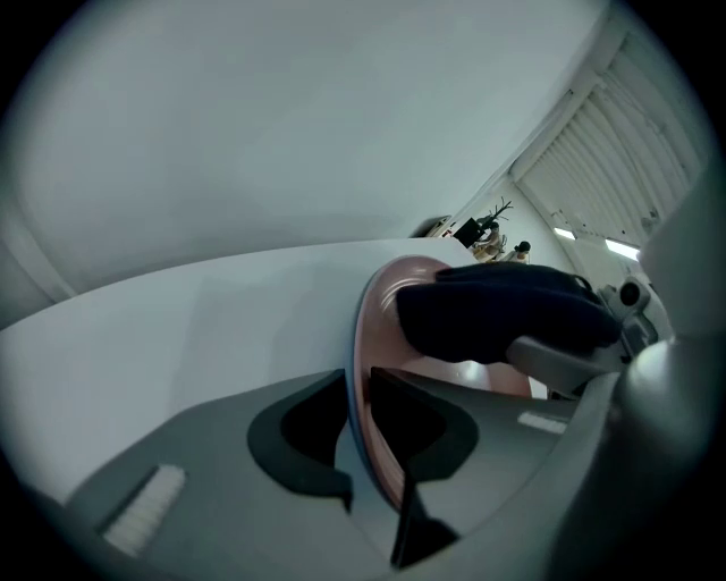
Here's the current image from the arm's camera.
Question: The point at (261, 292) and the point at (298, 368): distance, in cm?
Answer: The distance is about 6.5 cm.

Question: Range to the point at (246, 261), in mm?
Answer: Close to 128 mm.

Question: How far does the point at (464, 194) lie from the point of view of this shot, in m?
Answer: About 0.930 m from the camera.

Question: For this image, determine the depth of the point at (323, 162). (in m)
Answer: 0.198 m.

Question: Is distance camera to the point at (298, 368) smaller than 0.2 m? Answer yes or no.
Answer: Yes.

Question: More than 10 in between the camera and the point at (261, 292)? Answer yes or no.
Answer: No.

